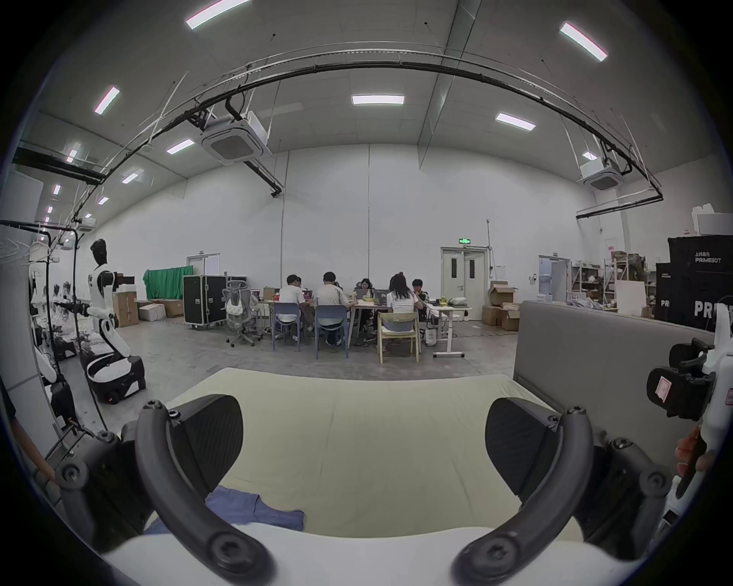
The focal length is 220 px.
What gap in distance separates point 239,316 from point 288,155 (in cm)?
566.8

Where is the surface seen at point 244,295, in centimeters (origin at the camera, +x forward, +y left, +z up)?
(325.9, 204.8, -2.6)

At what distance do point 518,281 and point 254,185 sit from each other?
9.186 metres

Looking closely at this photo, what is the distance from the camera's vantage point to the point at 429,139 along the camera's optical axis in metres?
4.519

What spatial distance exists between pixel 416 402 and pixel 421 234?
220.39 inches

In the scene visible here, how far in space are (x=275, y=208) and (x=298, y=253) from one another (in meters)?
1.679

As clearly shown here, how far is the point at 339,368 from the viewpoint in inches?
107.31

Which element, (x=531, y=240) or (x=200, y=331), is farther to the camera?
(x=531, y=240)

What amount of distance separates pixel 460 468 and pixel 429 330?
11.132 ft

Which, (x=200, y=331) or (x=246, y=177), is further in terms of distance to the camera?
(x=246, y=177)

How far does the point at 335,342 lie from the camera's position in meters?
3.743

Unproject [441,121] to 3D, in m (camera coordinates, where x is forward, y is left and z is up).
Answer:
(4.423, -2.009, 4.670)

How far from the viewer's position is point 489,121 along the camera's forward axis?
3.981m

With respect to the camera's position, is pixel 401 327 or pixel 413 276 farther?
pixel 413 276

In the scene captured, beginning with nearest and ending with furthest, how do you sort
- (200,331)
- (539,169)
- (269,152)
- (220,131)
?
(220,131), (269,152), (200,331), (539,169)

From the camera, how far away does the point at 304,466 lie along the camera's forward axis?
0.565 meters

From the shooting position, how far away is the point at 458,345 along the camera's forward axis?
3.751m

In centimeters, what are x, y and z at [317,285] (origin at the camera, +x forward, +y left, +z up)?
(613.1, 141.2, 25.2)

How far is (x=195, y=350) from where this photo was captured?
9.487 ft

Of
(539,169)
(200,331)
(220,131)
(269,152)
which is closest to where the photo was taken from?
(220,131)

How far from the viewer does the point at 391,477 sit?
53.2 centimetres

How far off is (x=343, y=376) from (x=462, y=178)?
659.8cm

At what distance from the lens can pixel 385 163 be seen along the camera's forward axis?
587.1cm
